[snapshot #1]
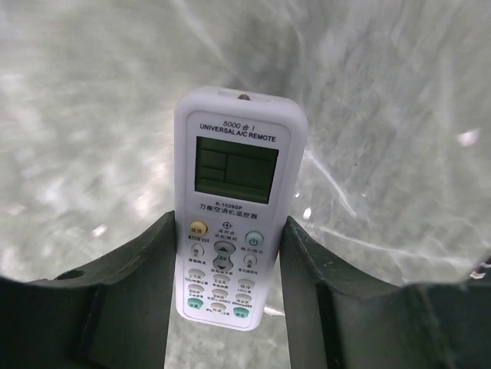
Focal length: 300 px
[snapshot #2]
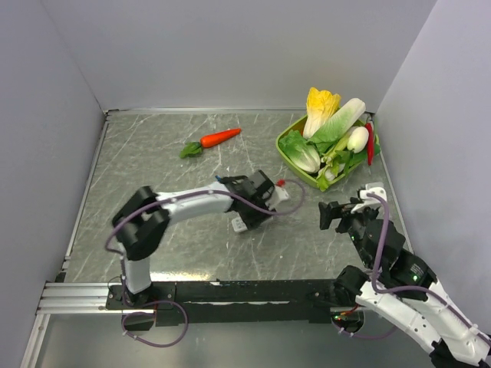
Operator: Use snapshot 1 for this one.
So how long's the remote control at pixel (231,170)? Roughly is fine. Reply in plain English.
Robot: Estimated 0.08 metres.
